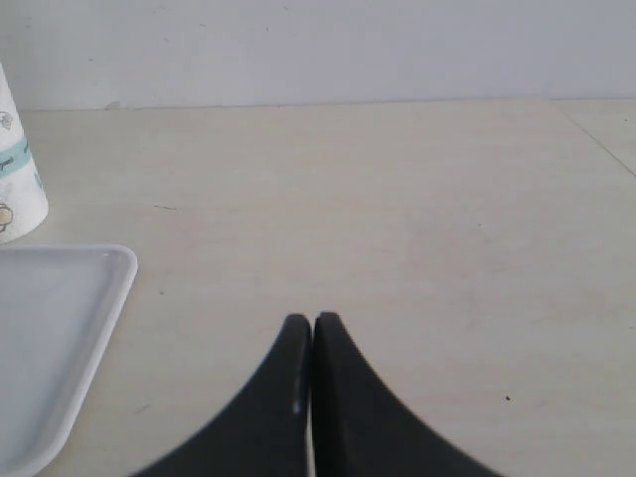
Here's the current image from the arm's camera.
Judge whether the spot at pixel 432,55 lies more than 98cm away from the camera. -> no
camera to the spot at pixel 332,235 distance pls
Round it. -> 41cm from the camera.
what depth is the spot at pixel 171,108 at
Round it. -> Its depth is about 64cm.
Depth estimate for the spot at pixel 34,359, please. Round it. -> The camera is 31cm from the spot at pixel 34,359.
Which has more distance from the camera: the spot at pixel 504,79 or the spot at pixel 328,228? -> That would be the spot at pixel 504,79.
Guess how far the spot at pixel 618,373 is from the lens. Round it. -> I'd estimate 30cm.
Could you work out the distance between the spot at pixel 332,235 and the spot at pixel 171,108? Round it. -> Roughly 34cm in a straight line.
